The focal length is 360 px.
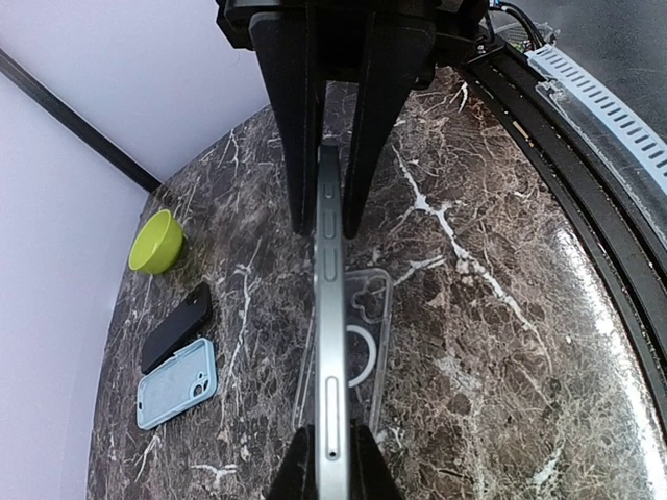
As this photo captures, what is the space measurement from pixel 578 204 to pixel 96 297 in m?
0.783

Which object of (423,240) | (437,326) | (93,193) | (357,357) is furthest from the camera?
(93,193)

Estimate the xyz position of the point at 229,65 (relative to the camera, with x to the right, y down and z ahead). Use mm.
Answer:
(-199, -388, 661)

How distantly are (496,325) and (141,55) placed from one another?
2.585ft

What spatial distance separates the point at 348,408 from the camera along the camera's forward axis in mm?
74

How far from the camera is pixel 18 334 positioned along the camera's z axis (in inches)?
17.36

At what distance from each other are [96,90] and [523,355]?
907 mm

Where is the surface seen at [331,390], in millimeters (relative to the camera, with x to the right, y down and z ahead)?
(2, 31, 76)

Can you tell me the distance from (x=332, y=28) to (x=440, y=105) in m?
0.325

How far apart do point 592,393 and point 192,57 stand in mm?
810

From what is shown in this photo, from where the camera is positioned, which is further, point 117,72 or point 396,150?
point 117,72

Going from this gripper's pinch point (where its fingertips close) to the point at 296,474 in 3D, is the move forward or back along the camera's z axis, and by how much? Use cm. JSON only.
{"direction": "back", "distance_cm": 2.6}

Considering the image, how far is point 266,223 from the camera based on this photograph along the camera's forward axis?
0.453 m

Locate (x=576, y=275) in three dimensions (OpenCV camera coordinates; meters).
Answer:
(0.183, 0.018, 0.215)

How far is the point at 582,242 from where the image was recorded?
0.223 m

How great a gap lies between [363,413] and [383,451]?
0.036 m

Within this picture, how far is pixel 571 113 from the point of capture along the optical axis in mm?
273

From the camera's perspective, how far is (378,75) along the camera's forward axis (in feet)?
0.330

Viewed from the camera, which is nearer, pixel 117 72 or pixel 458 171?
pixel 458 171

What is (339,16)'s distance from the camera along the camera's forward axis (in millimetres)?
98

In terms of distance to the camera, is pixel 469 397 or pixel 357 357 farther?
pixel 357 357

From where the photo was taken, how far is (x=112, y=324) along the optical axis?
58.4cm

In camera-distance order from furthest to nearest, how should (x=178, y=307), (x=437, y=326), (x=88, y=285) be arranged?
(x=88, y=285) > (x=178, y=307) > (x=437, y=326)

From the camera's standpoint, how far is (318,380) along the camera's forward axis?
7.7cm

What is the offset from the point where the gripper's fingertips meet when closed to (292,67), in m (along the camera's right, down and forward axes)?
(-0.013, -0.111, 0.009)

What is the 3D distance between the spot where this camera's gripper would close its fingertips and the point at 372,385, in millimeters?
183

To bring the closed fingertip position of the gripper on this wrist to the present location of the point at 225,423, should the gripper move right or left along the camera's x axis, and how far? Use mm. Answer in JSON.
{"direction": "left", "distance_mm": 103}
